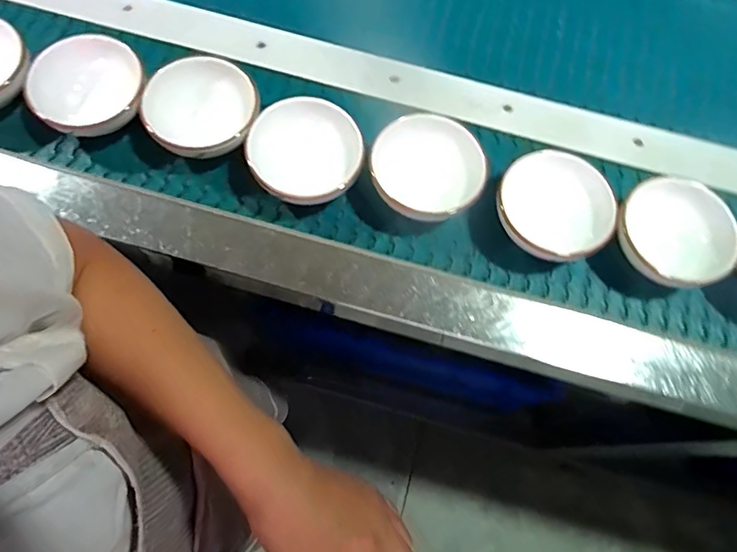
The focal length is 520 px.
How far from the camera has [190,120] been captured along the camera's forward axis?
0.535 metres

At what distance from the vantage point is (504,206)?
0.486m

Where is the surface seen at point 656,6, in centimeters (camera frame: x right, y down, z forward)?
(35.7, -33.5, 64.5)

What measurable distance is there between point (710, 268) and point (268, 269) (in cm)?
39.6

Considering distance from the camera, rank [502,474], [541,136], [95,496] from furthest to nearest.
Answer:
1. [502,474]
2. [541,136]
3. [95,496]

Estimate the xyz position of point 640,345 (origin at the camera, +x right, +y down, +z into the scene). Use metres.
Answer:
(0.232, 0.060, 0.443)

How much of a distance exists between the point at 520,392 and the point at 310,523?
0.704 meters

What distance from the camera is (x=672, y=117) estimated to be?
0.586 m

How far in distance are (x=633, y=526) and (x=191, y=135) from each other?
1.297 metres

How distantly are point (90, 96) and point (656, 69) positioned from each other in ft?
2.073

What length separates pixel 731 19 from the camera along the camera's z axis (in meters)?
0.643

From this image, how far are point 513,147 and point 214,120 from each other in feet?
1.045

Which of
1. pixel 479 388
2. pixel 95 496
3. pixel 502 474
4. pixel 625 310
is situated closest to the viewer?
pixel 95 496

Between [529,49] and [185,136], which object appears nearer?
[185,136]

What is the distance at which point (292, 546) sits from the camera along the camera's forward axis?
302 millimetres

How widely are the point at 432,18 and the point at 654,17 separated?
280mm

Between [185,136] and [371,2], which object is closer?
[185,136]

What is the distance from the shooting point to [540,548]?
139.5 cm

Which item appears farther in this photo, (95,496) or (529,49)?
(529,49)

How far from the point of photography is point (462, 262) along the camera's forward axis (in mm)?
513

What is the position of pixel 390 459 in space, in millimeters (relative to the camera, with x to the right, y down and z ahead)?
(55, 447, 1266)

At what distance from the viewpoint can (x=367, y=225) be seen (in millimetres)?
519

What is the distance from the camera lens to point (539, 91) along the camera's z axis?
0.588 m
